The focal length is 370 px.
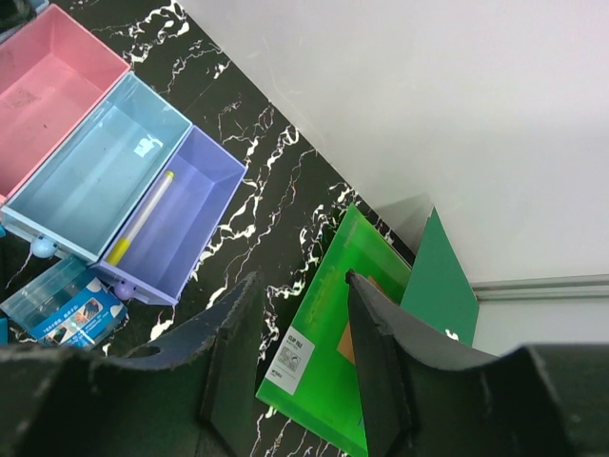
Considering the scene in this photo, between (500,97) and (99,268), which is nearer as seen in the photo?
(99,268)

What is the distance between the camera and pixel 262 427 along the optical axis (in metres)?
0.454

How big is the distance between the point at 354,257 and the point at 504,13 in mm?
361

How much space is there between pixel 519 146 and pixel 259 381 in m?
0.424

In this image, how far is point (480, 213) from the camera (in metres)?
0.558

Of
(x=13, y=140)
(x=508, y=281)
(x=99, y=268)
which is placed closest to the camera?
(x=99, y=268)

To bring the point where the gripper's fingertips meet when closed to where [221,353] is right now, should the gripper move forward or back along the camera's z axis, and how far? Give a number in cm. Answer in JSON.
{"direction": "back", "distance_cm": 6.8}

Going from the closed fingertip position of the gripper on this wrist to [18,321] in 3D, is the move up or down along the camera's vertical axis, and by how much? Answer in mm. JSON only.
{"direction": "down", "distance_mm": 51}

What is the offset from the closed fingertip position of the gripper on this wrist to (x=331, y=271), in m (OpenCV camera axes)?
(0.036, 0.038, 0.399)

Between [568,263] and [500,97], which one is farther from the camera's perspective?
[568,263]

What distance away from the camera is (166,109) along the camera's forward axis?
0.373 meters

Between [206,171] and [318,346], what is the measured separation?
0.899 ft

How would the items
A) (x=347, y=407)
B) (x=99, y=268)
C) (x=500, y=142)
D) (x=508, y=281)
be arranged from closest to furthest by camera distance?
(x=99, y=268) < (x=500, y=142) < (x=347, y=407) < (x=508, y=281)

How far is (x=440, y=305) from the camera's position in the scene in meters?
0.542

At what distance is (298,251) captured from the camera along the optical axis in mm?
535

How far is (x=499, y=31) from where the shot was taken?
351mm

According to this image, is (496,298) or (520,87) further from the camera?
(496,298)

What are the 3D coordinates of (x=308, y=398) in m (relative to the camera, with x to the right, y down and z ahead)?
(0.001, 0.219, 0.490)

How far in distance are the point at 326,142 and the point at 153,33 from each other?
0.270m

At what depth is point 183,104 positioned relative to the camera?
45.8 cm

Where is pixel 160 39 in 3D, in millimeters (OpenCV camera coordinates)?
(-181, -236, 452)

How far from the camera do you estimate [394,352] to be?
0.074 metres

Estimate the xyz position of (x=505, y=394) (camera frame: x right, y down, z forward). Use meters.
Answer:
(0.020, 0.017, 0.038)

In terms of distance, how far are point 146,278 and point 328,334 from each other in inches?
10.27

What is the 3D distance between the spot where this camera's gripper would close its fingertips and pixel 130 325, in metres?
0.303

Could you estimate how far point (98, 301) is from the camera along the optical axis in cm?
31.2

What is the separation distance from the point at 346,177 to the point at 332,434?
38.6cm
